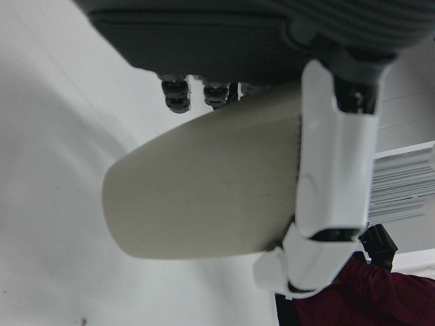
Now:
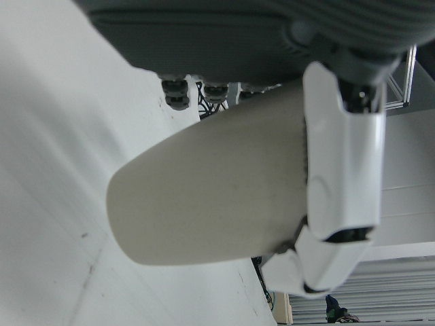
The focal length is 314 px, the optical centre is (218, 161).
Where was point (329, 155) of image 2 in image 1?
moved
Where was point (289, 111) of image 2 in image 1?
moved
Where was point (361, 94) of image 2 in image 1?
on the gripper
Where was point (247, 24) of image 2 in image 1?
on the gripper
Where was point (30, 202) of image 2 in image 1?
out of view
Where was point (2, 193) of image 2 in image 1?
out of view
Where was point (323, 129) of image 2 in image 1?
moved
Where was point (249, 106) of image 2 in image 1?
on the gripper
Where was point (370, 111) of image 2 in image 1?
on the gripper
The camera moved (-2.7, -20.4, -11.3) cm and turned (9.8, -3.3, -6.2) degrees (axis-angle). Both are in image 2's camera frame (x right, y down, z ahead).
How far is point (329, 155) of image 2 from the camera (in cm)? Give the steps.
Same point in image 1: it moved, so can't triangulate
Depth ≈ 7.7 cm
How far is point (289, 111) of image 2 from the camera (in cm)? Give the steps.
Same point in image 1: it moved, so can't triangulate
Depth ≈ 10.2 cm
